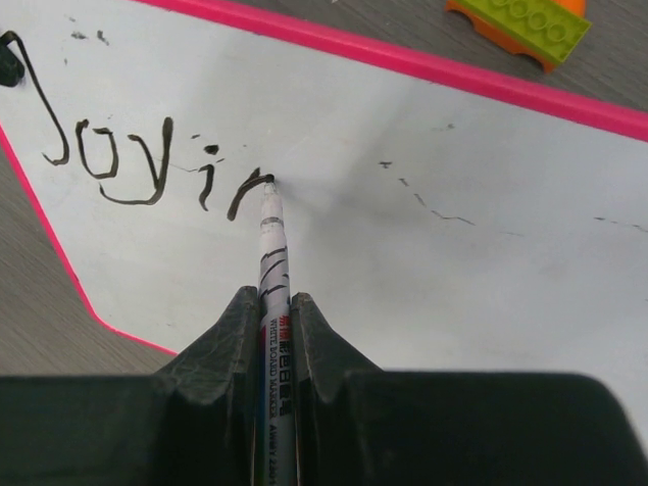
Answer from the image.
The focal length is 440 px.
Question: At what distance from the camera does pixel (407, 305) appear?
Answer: 0.215 m

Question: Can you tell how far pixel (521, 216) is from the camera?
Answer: 0.160 m

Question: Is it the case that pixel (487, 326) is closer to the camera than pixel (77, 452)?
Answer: No

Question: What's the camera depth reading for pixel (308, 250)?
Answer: 0.204 m

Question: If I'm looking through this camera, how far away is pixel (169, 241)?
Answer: 0.233 m

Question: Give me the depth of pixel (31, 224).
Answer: 0.395 m

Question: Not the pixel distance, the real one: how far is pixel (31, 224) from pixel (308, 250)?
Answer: 0.332 m

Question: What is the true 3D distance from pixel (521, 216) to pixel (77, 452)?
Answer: 0.159 m

